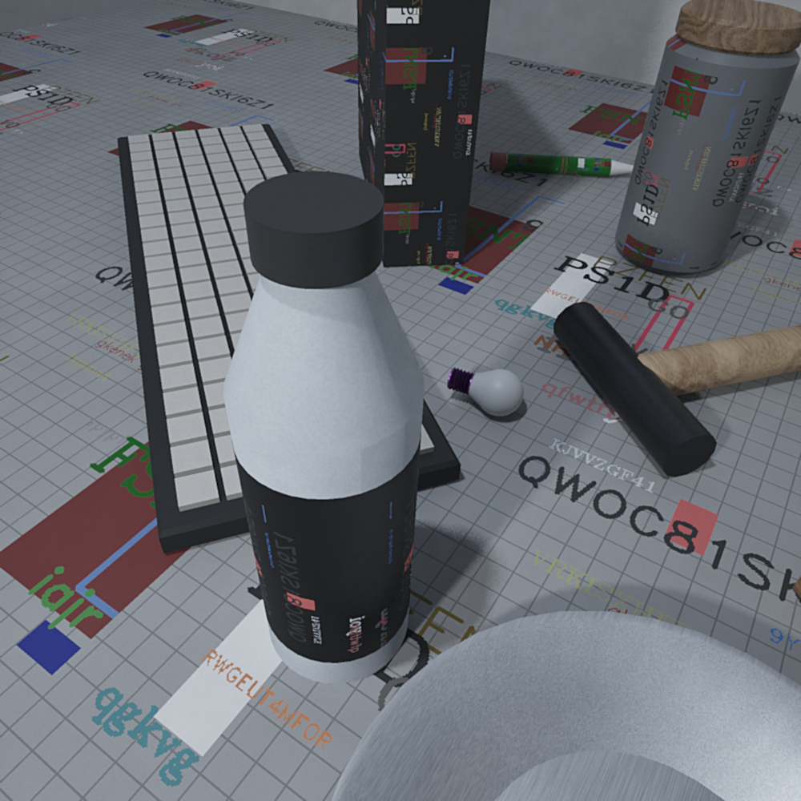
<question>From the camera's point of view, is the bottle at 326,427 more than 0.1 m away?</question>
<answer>Yes</answer>
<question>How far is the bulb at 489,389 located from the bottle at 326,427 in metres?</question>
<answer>Approx. 0.182 m</answer>
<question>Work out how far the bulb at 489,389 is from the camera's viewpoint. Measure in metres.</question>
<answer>Approx. 0.328 m</answer>
